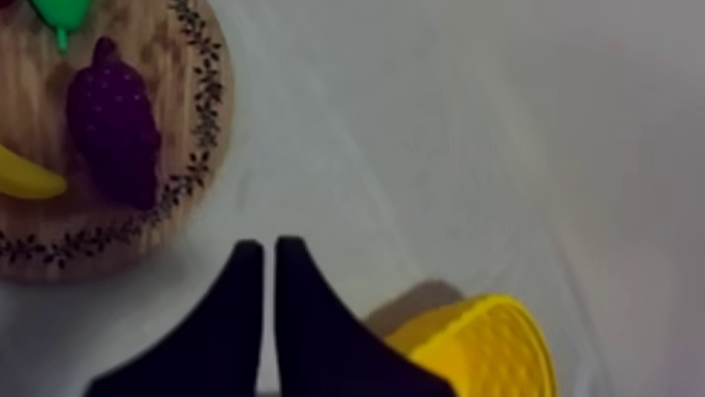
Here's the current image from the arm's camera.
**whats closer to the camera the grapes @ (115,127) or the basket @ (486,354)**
The grapes is in front.

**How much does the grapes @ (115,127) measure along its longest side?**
My estimate is 11.0 centimetres.

